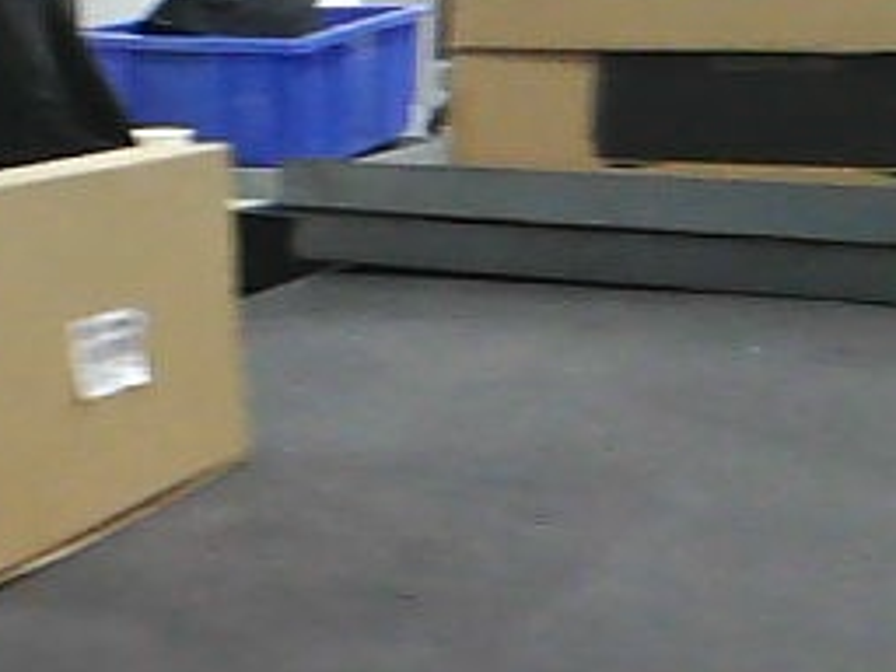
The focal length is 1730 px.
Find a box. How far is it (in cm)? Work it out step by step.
Position in the image: (36, 320)
Edge pixels: (18, 171), (70, 549)
Apparent size = sqrt((70 - 18)**2 + (549 - 171)**2) = 382 px
True size ~ 15.3 cm
Depth = focal length * true size / apparent size = 1730 * 15.3 / 382 = 69.3 cm
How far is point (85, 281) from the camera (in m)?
0.693
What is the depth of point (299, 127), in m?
2.124
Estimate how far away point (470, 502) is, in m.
0.773
